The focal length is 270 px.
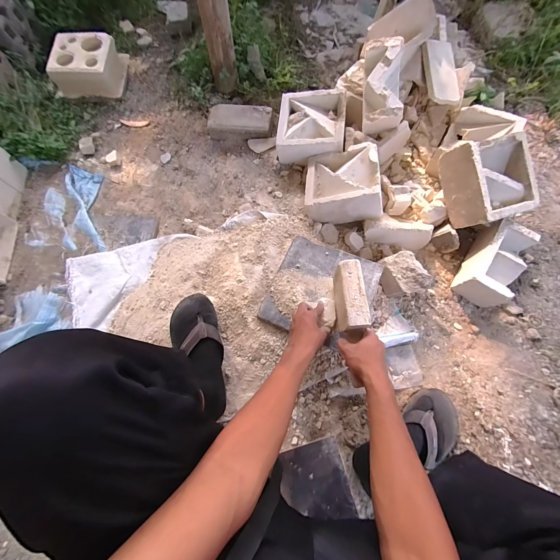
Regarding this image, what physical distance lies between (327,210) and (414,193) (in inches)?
11.01

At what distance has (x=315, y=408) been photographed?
655 millimetres

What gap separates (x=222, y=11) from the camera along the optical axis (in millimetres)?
793

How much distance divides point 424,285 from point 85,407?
2.165ft

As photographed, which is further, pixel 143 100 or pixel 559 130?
pixel 143 100

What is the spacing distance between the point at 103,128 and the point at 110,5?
2.252ft

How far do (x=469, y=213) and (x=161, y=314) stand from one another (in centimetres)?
83.2

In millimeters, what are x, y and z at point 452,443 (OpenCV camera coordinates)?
(377, 357, 585)

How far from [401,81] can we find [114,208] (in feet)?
3.358

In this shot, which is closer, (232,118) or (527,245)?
(527,245)

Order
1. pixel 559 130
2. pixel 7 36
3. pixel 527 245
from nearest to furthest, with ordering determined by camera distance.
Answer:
pixel 527 245 < pixel 559 130 < pixel 7 36

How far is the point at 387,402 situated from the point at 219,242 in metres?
0.572

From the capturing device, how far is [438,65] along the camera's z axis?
2.705ft

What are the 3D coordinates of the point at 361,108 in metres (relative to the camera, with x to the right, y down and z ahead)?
(0.259, -0.545, 0.850)

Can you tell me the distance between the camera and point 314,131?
0.815m

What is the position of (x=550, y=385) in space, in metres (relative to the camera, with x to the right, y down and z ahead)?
(0.639, 0.250, 0.633)

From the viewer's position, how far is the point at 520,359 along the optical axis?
25.89 inches

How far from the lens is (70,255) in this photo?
0.773 meters

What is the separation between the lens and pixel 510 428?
61.0cm

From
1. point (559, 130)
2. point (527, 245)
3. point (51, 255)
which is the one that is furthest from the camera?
point (559, 130)

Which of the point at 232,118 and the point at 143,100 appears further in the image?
the point at 143,100

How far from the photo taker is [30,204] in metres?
0.857

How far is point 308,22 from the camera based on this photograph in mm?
1155
